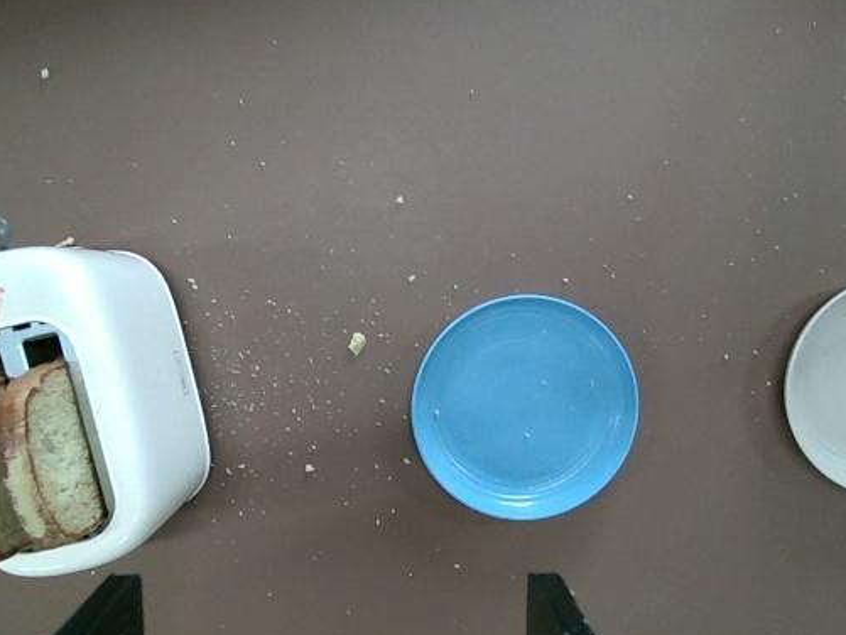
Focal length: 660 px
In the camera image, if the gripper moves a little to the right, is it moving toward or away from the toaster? Away from
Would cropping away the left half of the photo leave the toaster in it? No
